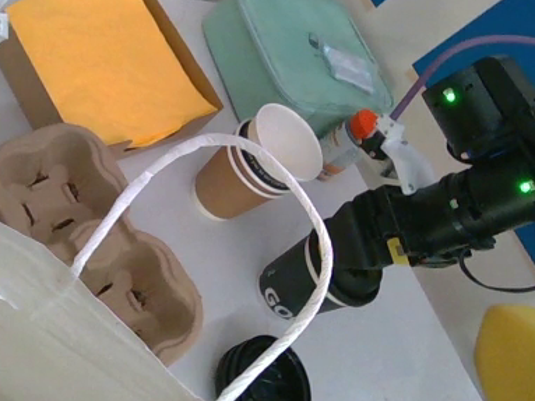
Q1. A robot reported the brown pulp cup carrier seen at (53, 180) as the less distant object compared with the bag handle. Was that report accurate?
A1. No

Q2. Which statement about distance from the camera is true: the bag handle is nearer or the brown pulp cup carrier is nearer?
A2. The bag handle is nearer

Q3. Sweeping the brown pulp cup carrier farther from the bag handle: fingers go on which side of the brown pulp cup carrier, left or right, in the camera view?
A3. Right

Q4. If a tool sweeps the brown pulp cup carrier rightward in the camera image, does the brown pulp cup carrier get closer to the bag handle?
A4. Yes

